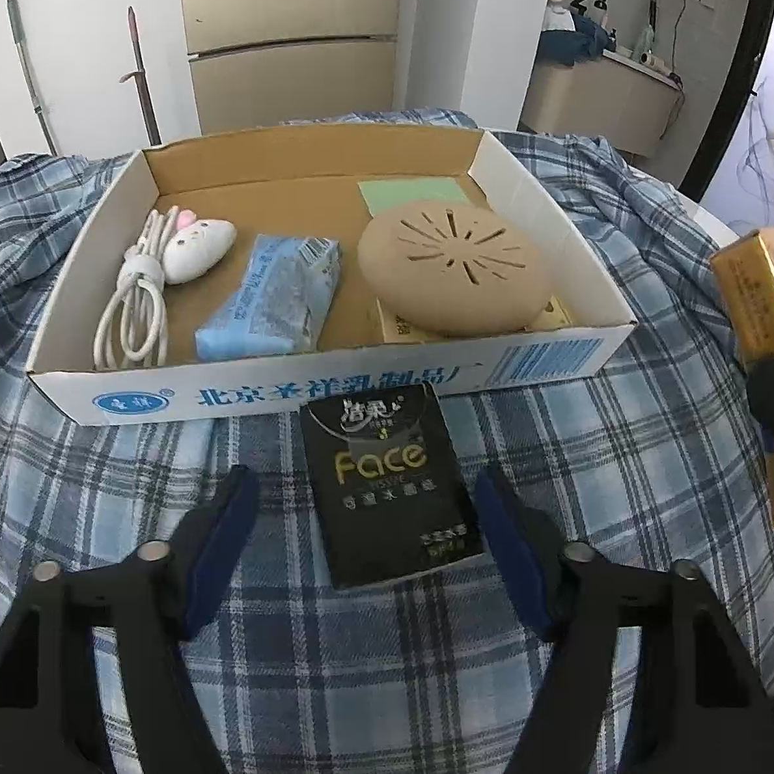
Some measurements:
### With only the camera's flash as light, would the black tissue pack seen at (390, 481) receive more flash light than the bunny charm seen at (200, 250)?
Yes

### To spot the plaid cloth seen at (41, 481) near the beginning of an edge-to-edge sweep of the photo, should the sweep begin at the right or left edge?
Left

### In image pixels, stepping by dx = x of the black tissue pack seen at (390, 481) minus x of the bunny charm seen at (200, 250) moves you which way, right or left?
Right

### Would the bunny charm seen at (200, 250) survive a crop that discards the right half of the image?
Yes

